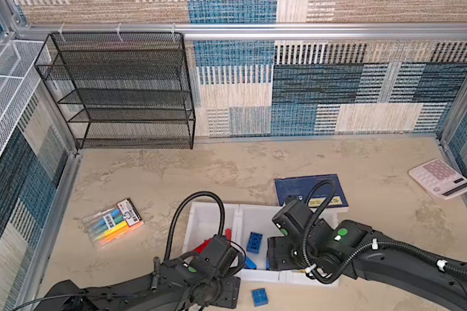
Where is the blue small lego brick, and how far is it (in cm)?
(260, 296), 89.3 cm
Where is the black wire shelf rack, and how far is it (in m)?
(109, 89), 1.112 m
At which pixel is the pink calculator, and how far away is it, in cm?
(446, 182), 108.8 cm
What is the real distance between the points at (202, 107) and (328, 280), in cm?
72.5
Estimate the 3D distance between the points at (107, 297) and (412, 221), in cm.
81.9
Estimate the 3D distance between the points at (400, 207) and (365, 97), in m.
0.342
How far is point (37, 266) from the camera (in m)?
1.013
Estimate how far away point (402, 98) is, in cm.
116.1
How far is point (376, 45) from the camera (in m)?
1.028
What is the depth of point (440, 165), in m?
1.135
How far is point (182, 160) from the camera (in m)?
1.179
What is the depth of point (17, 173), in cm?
97.7
